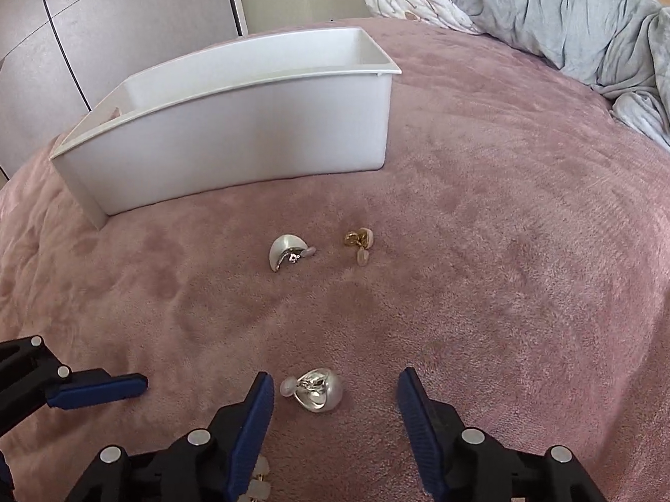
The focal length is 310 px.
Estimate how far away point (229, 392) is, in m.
0.14
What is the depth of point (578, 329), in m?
0.13
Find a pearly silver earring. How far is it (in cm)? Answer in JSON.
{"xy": [317, 391], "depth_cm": 12.6}
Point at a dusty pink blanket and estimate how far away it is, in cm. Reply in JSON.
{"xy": [515, 274], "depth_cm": 15.5}
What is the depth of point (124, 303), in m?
0.18
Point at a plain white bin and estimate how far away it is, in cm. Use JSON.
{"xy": [247, 118], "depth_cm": 18.7}
